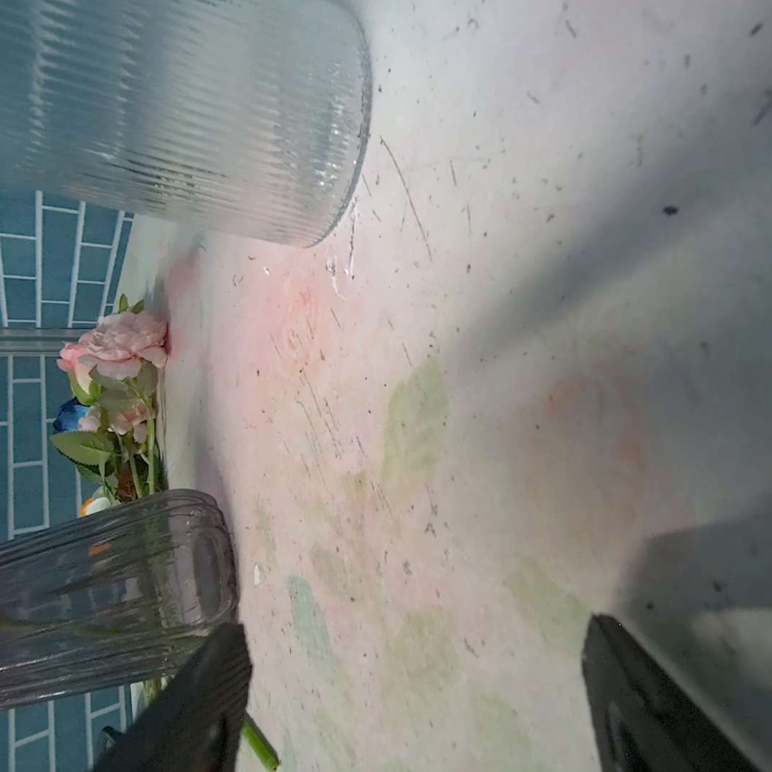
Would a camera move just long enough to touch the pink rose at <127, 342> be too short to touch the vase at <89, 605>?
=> no
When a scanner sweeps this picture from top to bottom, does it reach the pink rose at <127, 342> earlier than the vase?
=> yes
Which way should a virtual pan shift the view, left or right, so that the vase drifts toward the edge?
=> right
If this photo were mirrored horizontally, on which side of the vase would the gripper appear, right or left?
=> left
